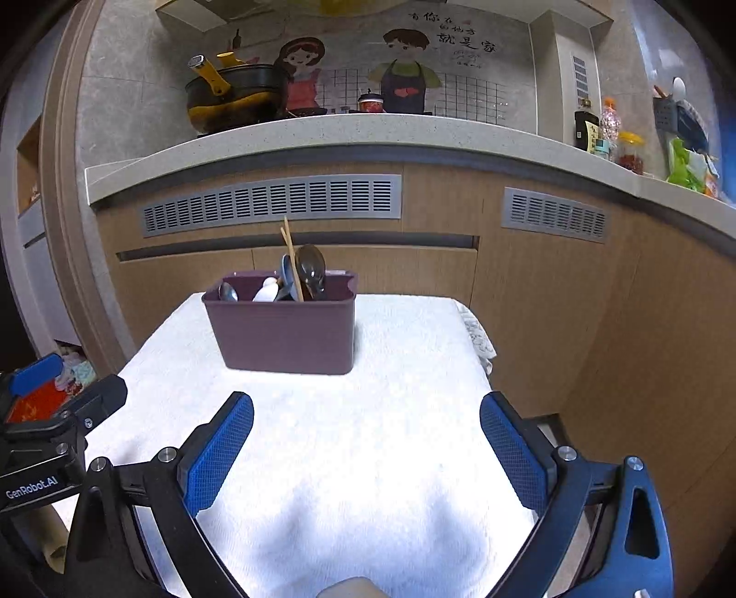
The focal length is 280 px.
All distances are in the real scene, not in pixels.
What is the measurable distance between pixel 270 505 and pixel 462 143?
540mm

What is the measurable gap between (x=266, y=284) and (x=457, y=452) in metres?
0.295

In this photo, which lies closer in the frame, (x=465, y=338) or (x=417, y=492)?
(x=417, y=492)

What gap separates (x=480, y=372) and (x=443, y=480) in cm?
16.7

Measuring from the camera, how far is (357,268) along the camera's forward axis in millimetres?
530

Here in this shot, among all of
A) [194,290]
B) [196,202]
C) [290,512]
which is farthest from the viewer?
[194,290]

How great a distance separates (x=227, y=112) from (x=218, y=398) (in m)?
0.669

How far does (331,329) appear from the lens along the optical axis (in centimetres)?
31.4

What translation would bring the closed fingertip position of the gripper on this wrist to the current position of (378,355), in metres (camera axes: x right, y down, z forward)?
(0.016, 0.022, 0.254)

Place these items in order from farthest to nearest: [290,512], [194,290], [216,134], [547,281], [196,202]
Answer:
[194,290] > [547,281] > [196,202] > [216,134] > [290,512]

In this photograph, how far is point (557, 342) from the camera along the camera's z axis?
1.935ft

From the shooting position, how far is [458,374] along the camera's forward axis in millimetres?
344

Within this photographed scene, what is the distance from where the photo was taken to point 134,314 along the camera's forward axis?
612 millimetres

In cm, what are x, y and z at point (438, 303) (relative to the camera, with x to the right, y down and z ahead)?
(13.4, -1.6, 51.3)

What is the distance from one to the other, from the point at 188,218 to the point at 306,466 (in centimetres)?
52.8

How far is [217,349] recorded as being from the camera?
384 millimetres

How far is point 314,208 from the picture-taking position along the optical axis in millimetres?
477

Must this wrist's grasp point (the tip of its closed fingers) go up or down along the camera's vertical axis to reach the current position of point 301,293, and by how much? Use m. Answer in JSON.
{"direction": "up", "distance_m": 0.060}

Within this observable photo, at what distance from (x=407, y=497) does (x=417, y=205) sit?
439 millimetres

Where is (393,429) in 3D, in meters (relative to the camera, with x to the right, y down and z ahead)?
(0.028, 0.121, 0.274)

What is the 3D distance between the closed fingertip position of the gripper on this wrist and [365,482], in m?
0.147

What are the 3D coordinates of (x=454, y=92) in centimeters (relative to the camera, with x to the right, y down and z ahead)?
(31.9, -79.7, 76.3)

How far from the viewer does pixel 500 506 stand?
18.5 centimetres

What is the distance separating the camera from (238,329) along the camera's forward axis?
315 millimetres

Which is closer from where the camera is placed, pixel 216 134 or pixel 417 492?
pixel 417 492

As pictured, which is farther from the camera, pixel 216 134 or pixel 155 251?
pixel 155 251

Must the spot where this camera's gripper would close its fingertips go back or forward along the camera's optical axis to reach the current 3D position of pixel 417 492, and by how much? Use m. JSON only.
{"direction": "forward", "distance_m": 0.080}
